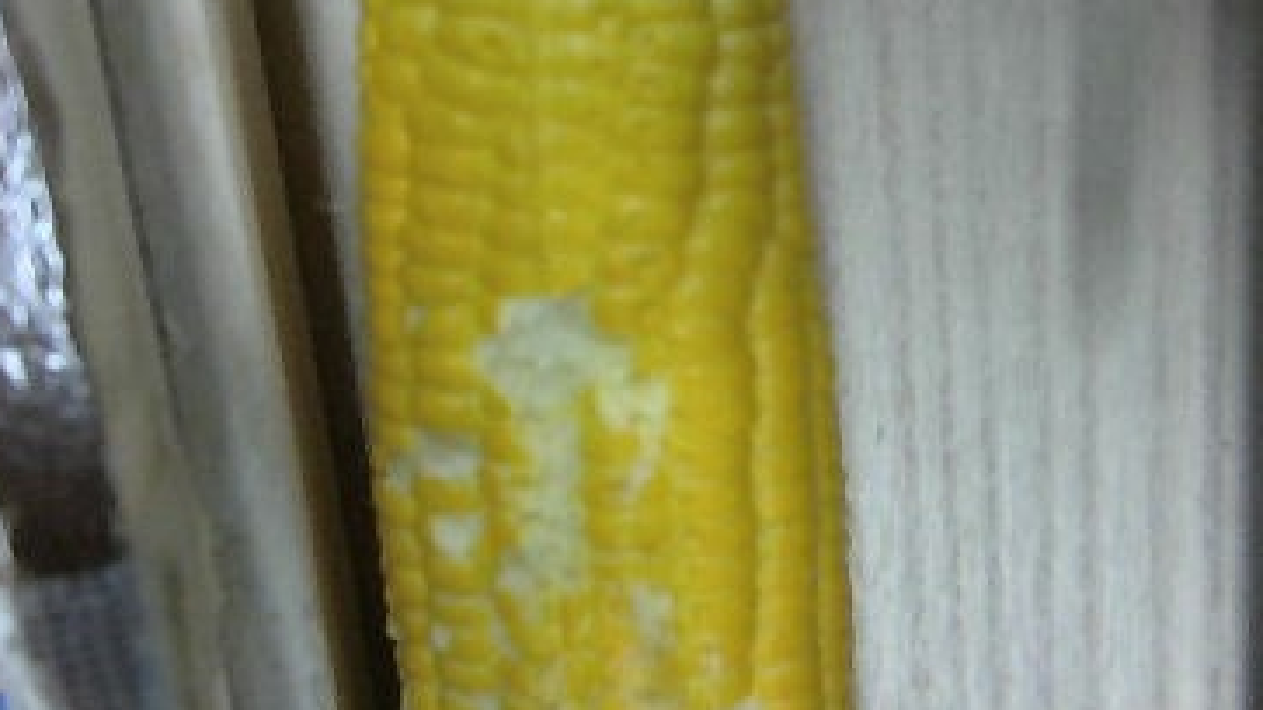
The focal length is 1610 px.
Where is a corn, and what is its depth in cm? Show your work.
Position in the image: (610, 516)
Edge pixels: (371, 300), (812, 264)
Span in the image = √((812 - 371)² + (300 - 264)²) = 442 px
True span ≈ 4.0 cm
Depth = focal length · true span / span in the image = 1610 · 4.0 / 442 = 14.6 cm
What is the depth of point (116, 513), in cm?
11.8
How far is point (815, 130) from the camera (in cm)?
19.2
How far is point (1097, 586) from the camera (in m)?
0.212
